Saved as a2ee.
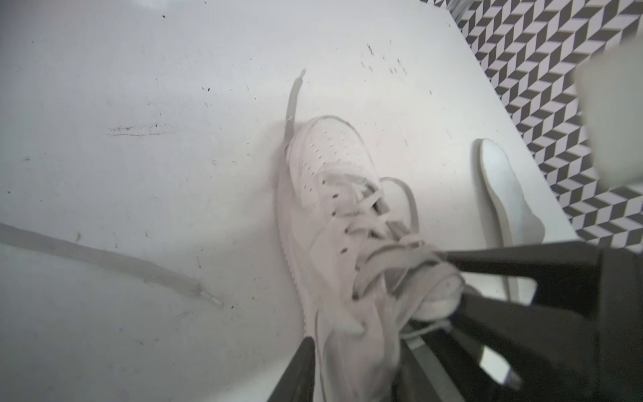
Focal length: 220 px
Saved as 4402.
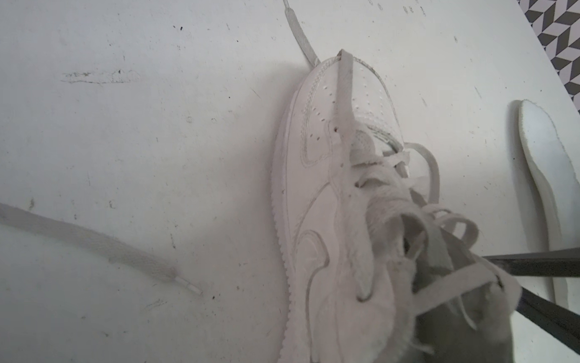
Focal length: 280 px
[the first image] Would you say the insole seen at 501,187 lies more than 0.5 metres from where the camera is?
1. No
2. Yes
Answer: 1. No
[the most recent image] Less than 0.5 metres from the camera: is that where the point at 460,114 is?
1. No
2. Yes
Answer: 2. Yes
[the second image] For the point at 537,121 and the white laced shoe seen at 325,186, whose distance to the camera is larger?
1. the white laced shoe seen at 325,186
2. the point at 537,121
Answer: 2. the point at 537,121
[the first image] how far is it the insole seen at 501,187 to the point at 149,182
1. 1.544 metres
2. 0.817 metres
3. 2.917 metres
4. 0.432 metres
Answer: 4. 0.432 metres
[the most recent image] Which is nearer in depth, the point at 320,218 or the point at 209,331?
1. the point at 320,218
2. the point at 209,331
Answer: 1. the point at 320,218
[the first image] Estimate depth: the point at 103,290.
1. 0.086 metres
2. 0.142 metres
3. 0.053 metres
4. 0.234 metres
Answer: 2. 0.142 metres
